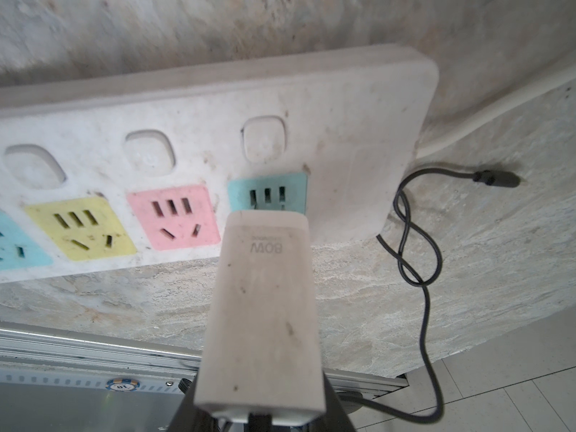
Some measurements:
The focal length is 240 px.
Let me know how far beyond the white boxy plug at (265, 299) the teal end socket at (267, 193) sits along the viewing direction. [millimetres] 35 millimeters
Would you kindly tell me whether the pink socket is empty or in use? The pink socket is empty.
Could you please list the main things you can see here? I can see a white power strip with blue, yellow and pink sockets, a white charger, a black cable, a white cord, a marbled surface, a metal-edged object and a pale tiled floor.
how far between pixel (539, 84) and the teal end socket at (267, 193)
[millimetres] 140 millimeters
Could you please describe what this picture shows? A white power strip with coloured sockets lies on a marbled stone-like surface, with a white charger at one of its sockets and a black cable lying to the right.
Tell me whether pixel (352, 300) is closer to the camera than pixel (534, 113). no
